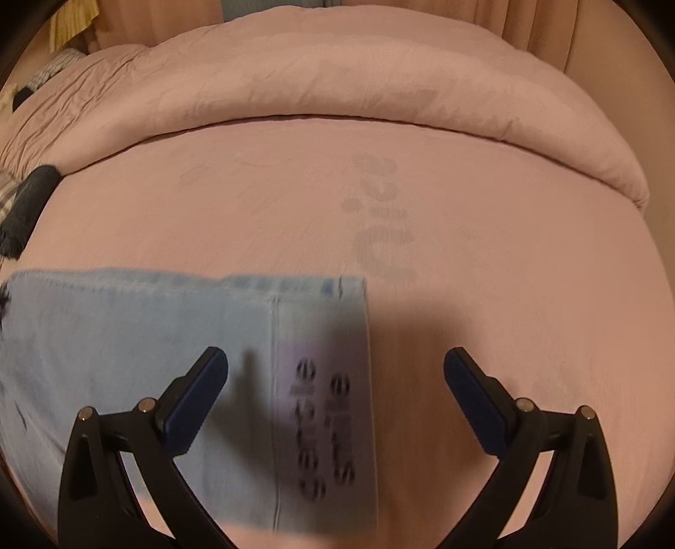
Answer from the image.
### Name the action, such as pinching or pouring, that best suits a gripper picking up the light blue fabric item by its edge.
Pinching

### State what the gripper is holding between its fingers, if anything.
Nothing, it is empty

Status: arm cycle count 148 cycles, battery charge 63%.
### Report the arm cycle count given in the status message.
148 cycles

### What is the distance between the camera and the leg cuff at [325, 401] (cm)?
About 13.0cm from the camera.

### Give me the direct distance from pixel [234, 454] to pixel [135, 137]. Answer in cm.
Around 44.5cm.

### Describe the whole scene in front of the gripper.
A bed with pink bedding fills most of the view, with a puffy pink fold running across its far side. A light blue denim-like item lies flat at the lower left, and curtain-like fabric hangs in the background. Two dark gripper fingers reach in from the bottom.

